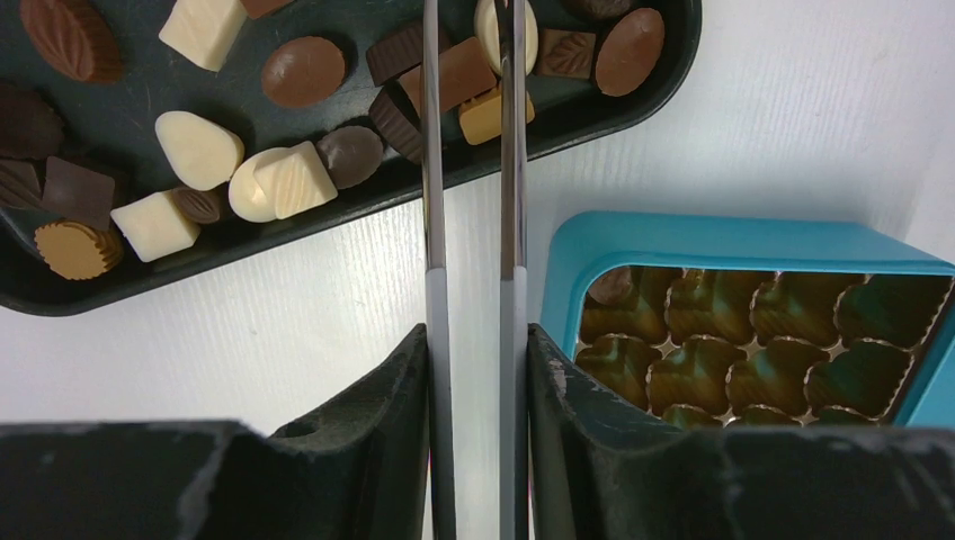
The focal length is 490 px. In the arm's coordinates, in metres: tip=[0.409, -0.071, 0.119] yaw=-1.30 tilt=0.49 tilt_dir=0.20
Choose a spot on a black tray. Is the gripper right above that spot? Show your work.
Black tray: at (110, 111)
Going straight down, the gripper lands at: (473, 228)
Offset right in the picture ≈ -0.160 m
Offset up in the picture ≈ 0.059 m
Picture right, in the arm's axes = (cos(yaw), sin(yaw)) = (cos(-1.30), sin(-1.30)) = (0.267, -0.964)
Picture up, in the arm's axes = (-sin(yaw), cos(yaw)) = (0.964, 0.267)
Move = offset right · picture right + offset up · picture up = -0.160 · (0.267, -0.964) + 0.059 · (0.964, 0.267) = (0.014, 0.170) m
Goal = tip + move = (0.409, -0.071) + (0.014, 0.170) = (0.423, 0.099) m
Length of the move = √(0.014² + 0.170²) = 0.171 m
Lined up (within 0.02 m)? 0.171 ≥ 0.02, so no
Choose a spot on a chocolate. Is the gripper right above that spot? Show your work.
Chocolate: at (631, 47)
Going straight down, the gripper lands at: (473, 228)
Offset right in the picture ≈ 0.067 m
Offset up in the picture ≈ 0.083 m
Picture right, in the arm's axes = (cos(yaw), sin(yaw)) = (cos(-1.30), sin(-1.30)) = (0.267, -0.964)
Picture up, in the arm's axes = (-sin(yaw), cos(yaw)) = (0.964, 0.267)
Move = offset right · picture right + offset up · picture up = 0.067 · (0.267, -0.964) + 0.083 · (0.964, 0.267) = (0.098, -0.042) m
Goal = tip + move = (0.409, -0.071) + (0.098, -0.042) = (0.507, -0.113) m
Length of the move = √(0.098² + (-0.042)²) = 0.107 m
Lined up (within 0.02 m)? 0.107 ≥ 0.02, so no
